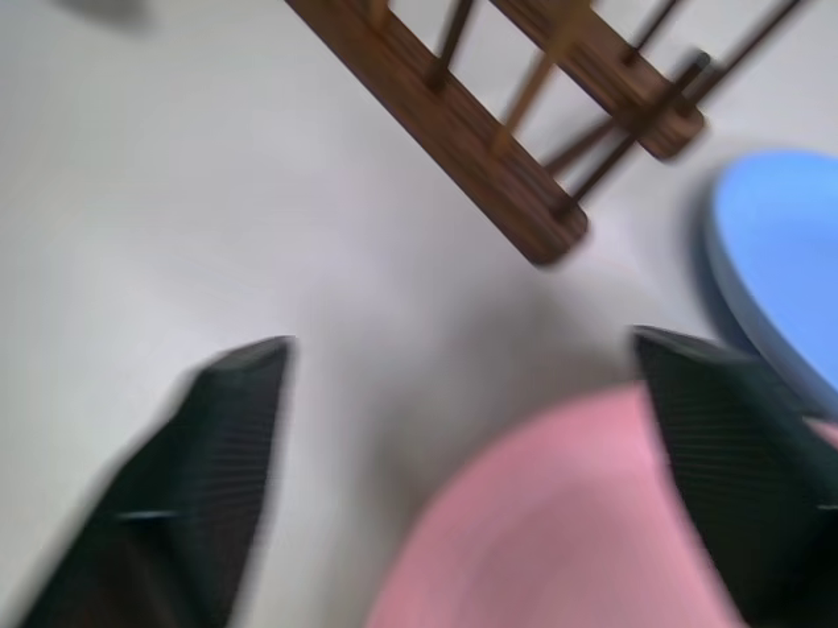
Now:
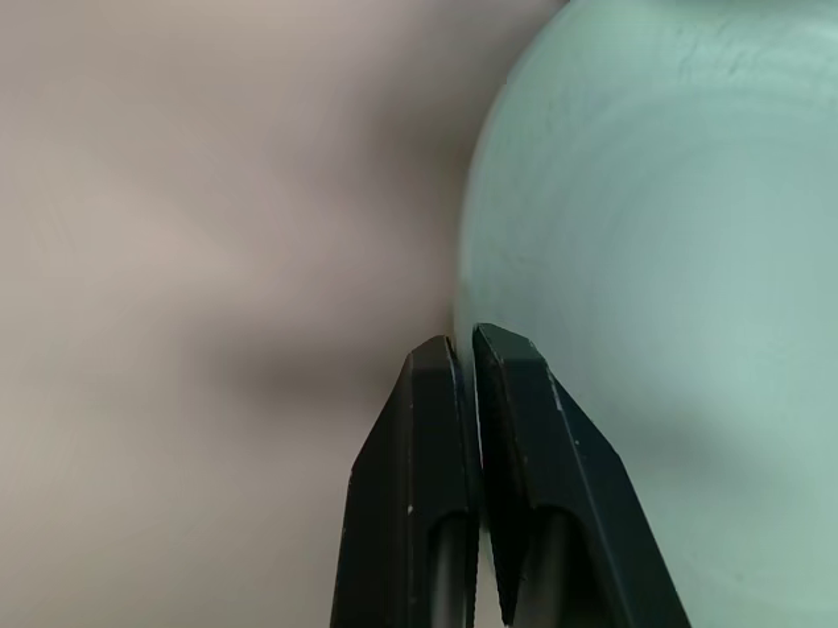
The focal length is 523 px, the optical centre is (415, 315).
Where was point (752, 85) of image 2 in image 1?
out of view
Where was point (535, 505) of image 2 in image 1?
on the gripper
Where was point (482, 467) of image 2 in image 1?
on the gripper
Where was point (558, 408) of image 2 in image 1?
on the gripper
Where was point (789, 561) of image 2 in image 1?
out of view
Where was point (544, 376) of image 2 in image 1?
on the gripper
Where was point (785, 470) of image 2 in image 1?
out of view
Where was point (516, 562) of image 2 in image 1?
on the gripper
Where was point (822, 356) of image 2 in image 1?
out of view
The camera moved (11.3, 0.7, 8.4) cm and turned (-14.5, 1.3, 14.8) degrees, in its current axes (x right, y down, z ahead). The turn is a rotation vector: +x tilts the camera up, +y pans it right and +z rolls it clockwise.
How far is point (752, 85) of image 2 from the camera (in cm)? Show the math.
In image 1: out of view, so can't triangulate
Estimated depth ≈ 13.8 cm
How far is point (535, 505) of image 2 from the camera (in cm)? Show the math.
In image 1: it moves with the camera, so can't triangulate
Estimated depth ≈ 6.0 cm
